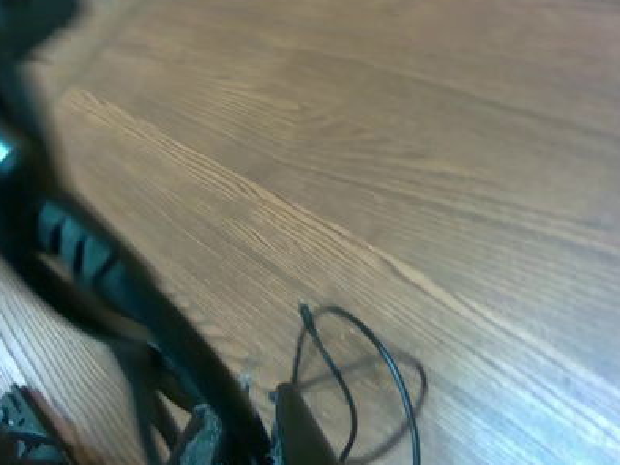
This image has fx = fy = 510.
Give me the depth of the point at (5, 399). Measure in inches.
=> 23.1 in.
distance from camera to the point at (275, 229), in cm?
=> 59.0 cm.
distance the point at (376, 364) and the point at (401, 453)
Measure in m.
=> 0.077 m.
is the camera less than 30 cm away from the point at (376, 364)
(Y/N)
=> N.
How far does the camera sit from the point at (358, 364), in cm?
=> 48.7 cm.
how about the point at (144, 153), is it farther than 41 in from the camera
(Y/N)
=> N.
